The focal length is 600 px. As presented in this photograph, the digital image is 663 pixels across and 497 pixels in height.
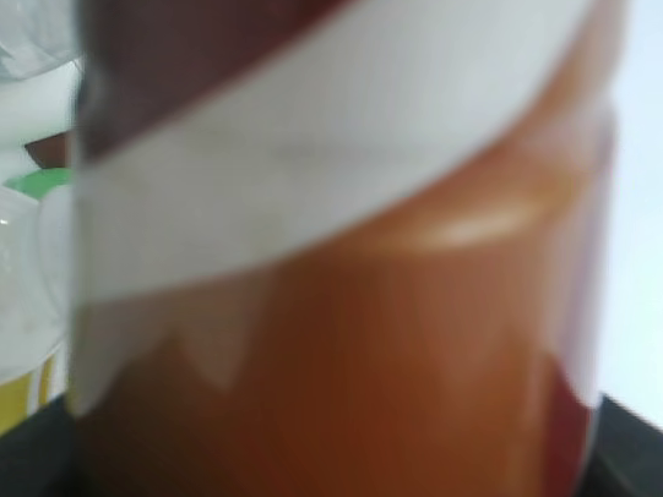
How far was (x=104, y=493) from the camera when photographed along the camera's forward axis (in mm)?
72

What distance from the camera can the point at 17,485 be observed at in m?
0.067

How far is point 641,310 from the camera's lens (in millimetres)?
524

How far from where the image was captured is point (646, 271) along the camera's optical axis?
0.517 m

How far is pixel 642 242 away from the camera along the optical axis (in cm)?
51.2

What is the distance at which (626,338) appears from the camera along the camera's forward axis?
530 mm

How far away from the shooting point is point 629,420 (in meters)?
0.081

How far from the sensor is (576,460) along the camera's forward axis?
0.072 metres

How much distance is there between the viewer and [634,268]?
0.517 meters

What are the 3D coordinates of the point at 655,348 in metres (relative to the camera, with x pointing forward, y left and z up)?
(0.529, -0.282, -0.087)
